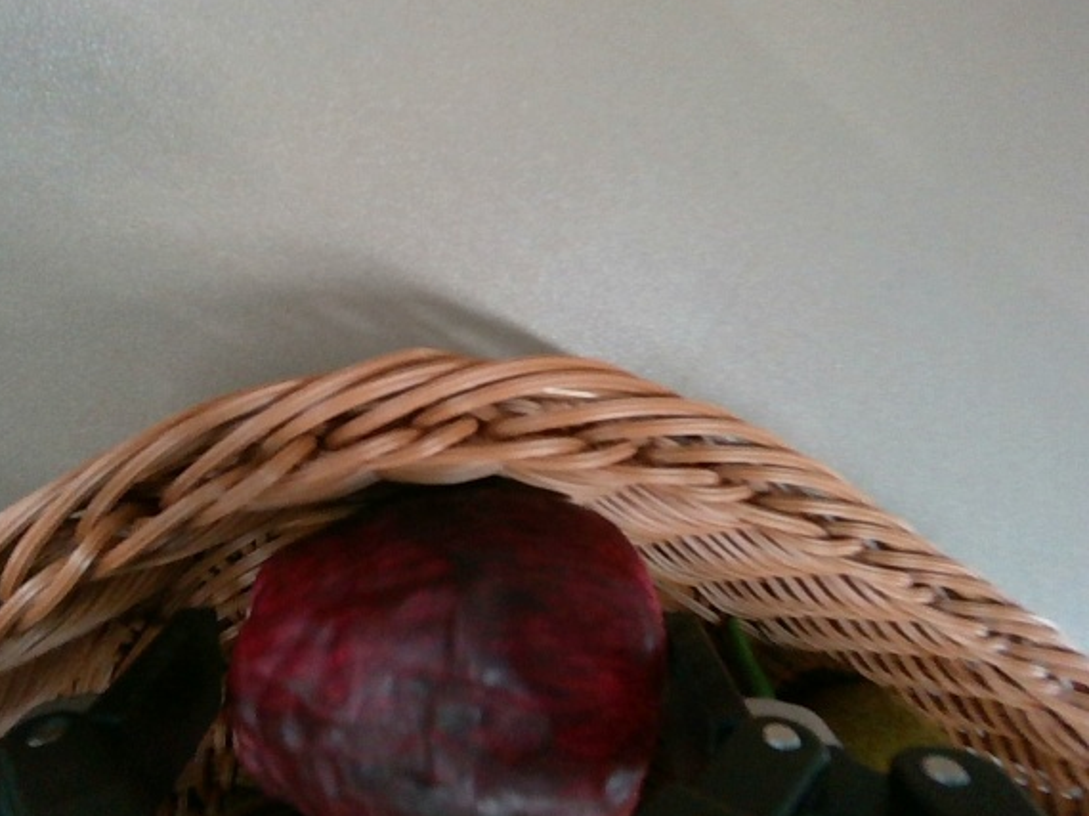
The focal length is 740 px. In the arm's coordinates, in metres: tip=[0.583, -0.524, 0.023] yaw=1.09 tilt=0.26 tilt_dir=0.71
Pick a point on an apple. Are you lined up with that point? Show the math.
Apple: pixel (449, 664)
Where the gripper would land: (437, 655)
Offset right in the picture: about -0.005 m
Offset up in the picture: about 0.025 m
Picture right, in the arm's axes = (cos(yaw), sin(yaw)) = (cos(1.09), sin(1.09)) = (0.462, 0.887)
Picture up, in the arm's axes = (-sin(yaw), cos(yaw)) = (-0.887, 0.462)
Move = offset right * picture right + offset up * picture up = -0.005 * (0.462, 0.887) + 0.025 * (-0.887, 0.462) = (-0.024, 0.007) m
Goal = tip + move = (0.583, -0.524) + (-0.024, 0.007) = (0.559, -0.517) m
Length of the move = sqrt((-0.024)^2 + 0.007^2) = 0.025 m
Lined up (within 0.02 m)? 0.025 >= 0.02, so no
